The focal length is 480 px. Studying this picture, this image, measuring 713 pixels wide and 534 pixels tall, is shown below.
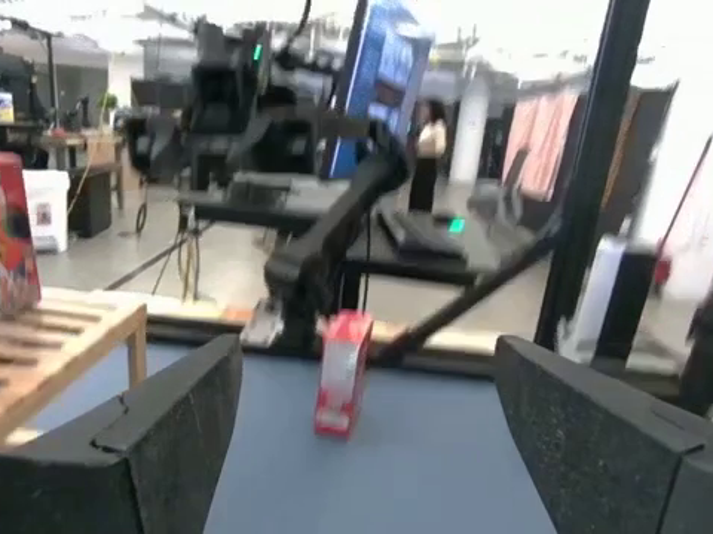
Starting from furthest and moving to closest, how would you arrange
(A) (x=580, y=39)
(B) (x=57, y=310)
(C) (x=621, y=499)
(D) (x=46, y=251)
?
(A) (x=580, y=39), (D) (x=46, y=251), (B) (x=57, y=310), (C) (x=621, y=499)

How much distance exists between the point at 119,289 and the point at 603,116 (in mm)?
3088

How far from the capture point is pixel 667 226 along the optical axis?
401.1 centimetres

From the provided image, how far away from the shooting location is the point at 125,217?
4728mm

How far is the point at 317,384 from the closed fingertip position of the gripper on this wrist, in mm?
548

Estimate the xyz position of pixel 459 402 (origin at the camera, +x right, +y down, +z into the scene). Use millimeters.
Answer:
(133, 178, 636)

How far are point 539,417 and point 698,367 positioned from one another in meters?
0.774

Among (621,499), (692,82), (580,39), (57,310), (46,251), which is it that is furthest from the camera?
(580,39)

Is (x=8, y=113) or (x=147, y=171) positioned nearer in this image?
(x=147, y=171)

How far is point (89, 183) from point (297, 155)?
434.0cm

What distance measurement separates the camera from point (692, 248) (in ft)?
12.899

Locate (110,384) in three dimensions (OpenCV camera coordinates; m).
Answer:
(-0.308, 0.148, 0.579)

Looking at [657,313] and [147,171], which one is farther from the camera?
[657,313]

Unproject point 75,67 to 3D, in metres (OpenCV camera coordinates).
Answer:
(-2.855, -2.025, 4.681)

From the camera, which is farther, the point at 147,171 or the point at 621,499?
the point at 147,171

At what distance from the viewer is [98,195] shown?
4232mm

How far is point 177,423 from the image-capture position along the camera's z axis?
7.0 centimetres

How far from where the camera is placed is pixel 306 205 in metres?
1.142

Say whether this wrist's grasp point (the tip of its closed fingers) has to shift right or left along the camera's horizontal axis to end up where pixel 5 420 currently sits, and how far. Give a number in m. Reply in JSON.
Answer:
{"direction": "left", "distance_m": 0.199}

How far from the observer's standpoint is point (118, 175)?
4.915 m

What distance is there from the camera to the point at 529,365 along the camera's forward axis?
93mm

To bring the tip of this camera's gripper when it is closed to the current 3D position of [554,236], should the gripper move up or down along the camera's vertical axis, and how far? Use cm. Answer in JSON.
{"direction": "up", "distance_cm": 6.0}

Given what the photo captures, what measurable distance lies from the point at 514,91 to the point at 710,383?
15.513 feet

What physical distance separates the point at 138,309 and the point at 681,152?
4.547 metres

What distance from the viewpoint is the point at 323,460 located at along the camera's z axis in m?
0.497

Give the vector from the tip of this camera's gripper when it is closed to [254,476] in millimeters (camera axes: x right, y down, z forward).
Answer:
(-103, 185, 350)

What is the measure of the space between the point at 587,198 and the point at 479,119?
4.594 metres
